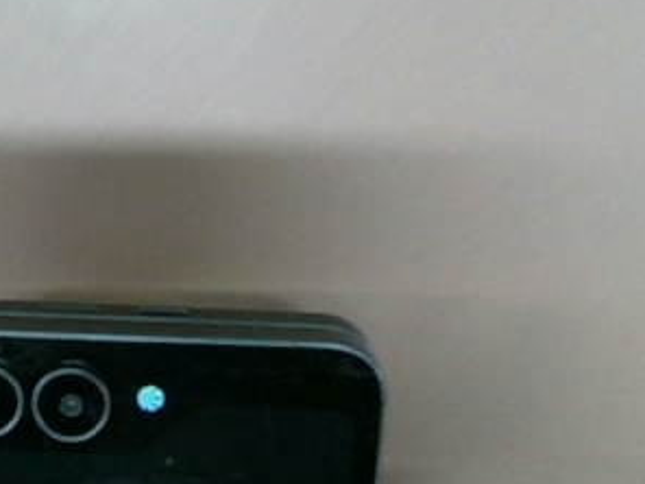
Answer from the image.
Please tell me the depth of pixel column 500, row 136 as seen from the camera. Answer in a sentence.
That's 17.9 centimetres.

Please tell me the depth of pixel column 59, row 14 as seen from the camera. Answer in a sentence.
That's 15.5 centimetres.

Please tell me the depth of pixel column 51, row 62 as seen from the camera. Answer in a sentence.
That's 15.6 centimetres.

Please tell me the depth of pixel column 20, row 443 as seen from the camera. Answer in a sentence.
That's 13.3 centimetres.

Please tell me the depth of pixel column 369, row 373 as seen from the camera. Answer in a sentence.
That's 14.1 centimetres.

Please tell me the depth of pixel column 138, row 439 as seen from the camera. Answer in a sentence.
That's 13.7 centimetres.

